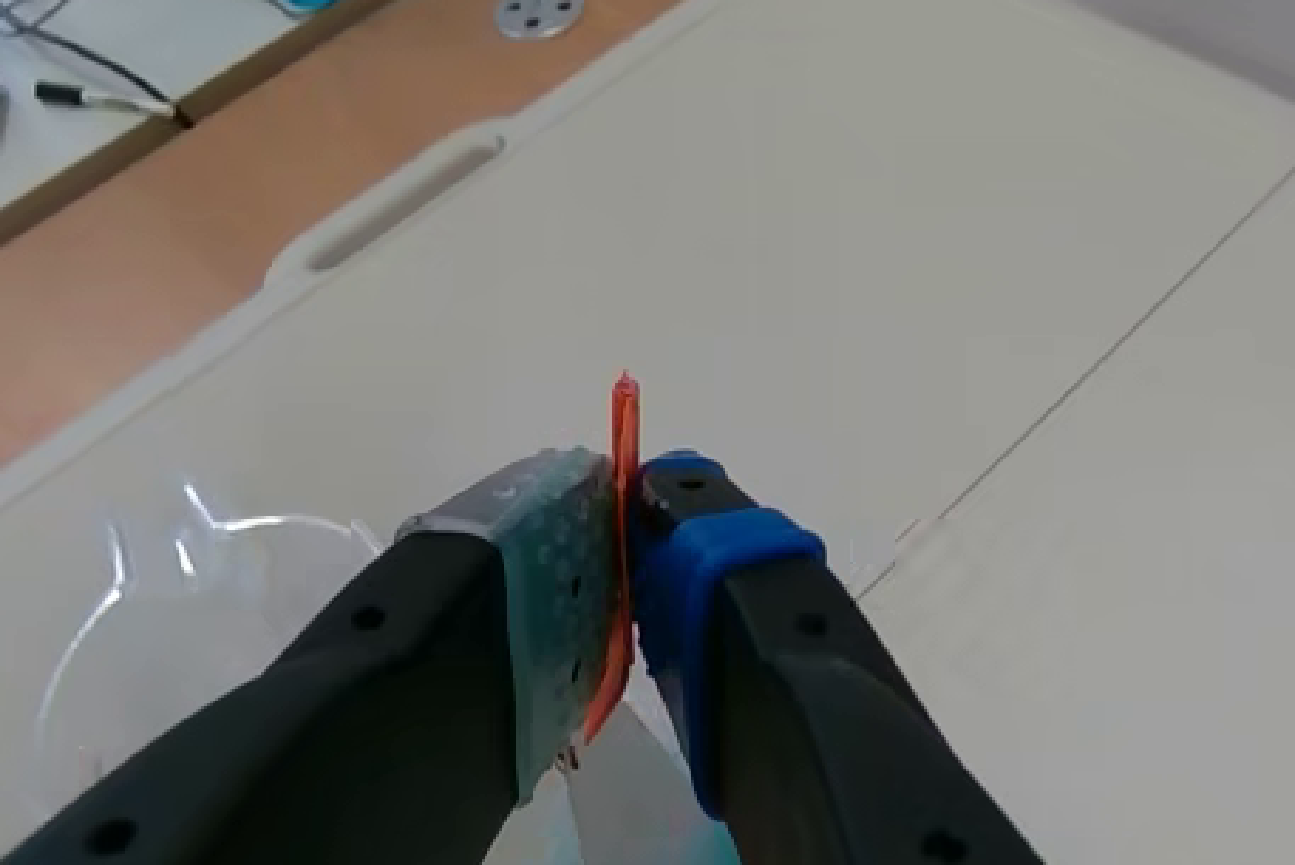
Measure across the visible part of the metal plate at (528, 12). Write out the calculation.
Real size ≈ 7.2 cm
Opposite edges: (497, 9), (582, 9)
Apparent size = 582 − 497 = 85 px
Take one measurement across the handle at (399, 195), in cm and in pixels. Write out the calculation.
Real size ≈ 12.7 cm
Opposite edges: (268, 285), (506, 122)
Apparent size = √((506 − 268)² + (285 − 122)²) = 288 px
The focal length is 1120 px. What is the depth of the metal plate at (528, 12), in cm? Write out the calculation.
Depth = focal length × real size ÷ apparent size = 1120 × 7.2 ÷ 85 = 94.9 cm
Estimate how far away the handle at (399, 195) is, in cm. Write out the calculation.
Depth = focal length × real size ÷ apparent size = 1120 × 12.7 ÷ 288 = 49.4 cm
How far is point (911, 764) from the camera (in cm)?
7.2
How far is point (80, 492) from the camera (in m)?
0.407
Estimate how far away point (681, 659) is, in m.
0.105
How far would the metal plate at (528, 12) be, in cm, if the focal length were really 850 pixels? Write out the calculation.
Depth = focal length × real size ÷ apparent size = 850 × 7.2 ÷ 85 = 72.0 cm
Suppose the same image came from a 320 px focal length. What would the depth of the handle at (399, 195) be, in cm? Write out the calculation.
Depth = focal length × real size ÷ apparent size = 320 × 12.7 ÷ 288 = 14.1 cm
